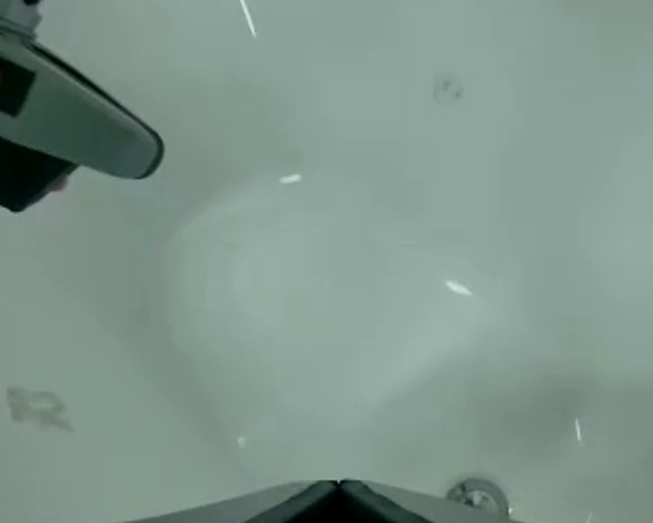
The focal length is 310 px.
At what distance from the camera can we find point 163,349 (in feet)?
1.443

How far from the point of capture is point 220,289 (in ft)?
1.563

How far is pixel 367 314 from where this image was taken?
0.435 meters

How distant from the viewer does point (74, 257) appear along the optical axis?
443 millimetres

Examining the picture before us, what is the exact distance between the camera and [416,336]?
414mm

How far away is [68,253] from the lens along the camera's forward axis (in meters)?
0.441

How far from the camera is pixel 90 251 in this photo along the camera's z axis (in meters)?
0.455
